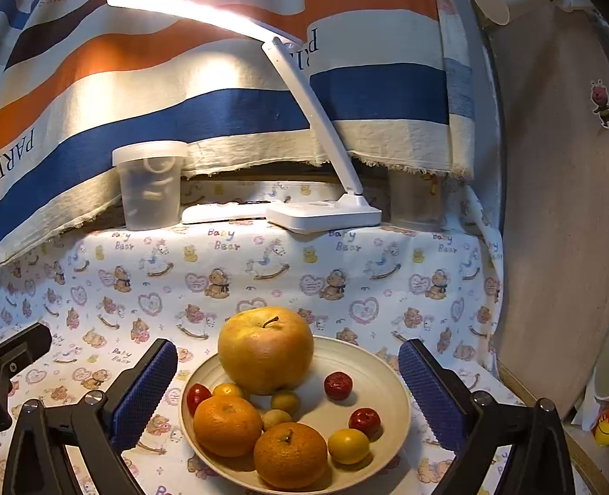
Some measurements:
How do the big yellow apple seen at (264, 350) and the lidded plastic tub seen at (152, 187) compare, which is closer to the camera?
The big yellow apple.
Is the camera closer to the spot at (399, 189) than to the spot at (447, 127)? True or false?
False.
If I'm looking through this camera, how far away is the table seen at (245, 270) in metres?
Approximately 0.288 metres.
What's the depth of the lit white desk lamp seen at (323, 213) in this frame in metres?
Approximately 0.279 metres.
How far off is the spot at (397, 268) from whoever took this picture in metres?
Approximately 0.305 metres.
